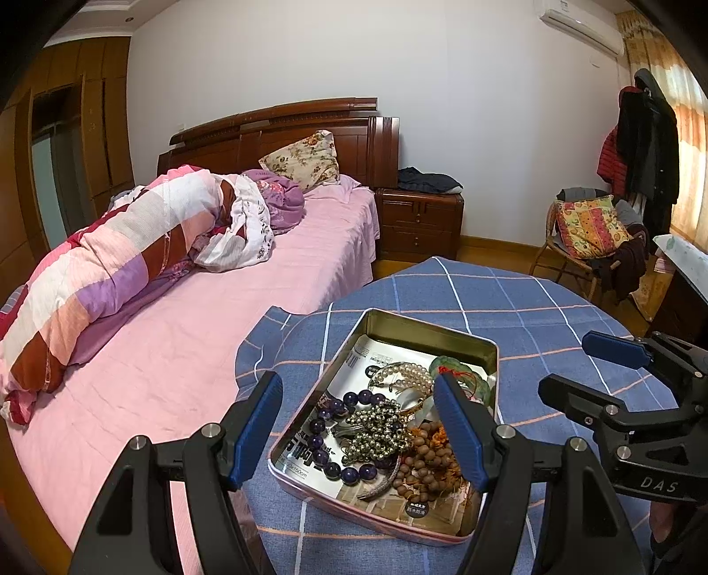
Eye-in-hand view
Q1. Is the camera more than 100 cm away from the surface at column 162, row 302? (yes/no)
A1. No.

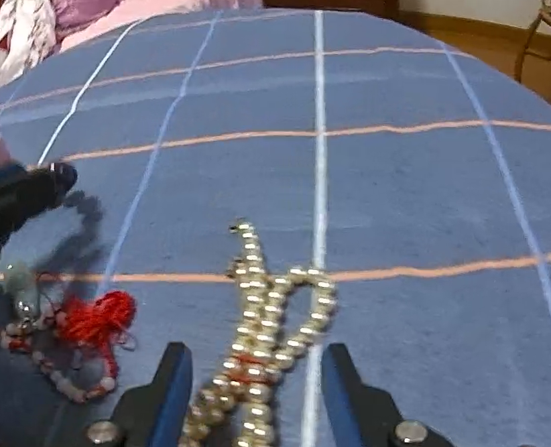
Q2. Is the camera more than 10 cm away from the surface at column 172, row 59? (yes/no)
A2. Yes.

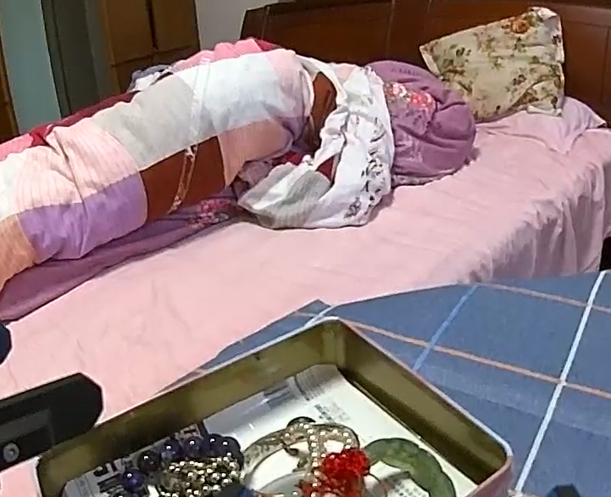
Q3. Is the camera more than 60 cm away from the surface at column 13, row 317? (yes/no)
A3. Yes.

